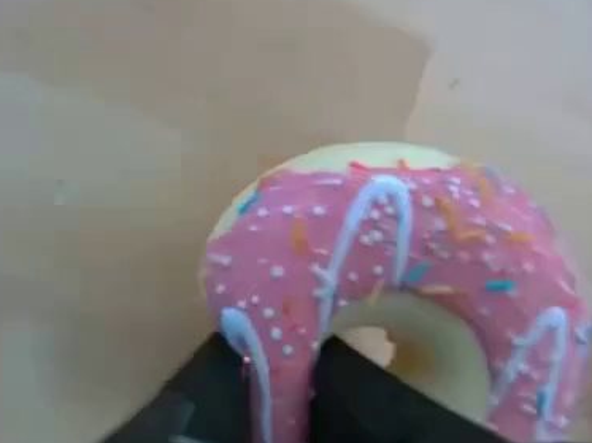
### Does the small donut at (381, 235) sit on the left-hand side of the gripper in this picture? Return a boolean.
false

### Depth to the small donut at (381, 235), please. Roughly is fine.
about 9 cm

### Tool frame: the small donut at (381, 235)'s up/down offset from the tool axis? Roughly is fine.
up 3 cm

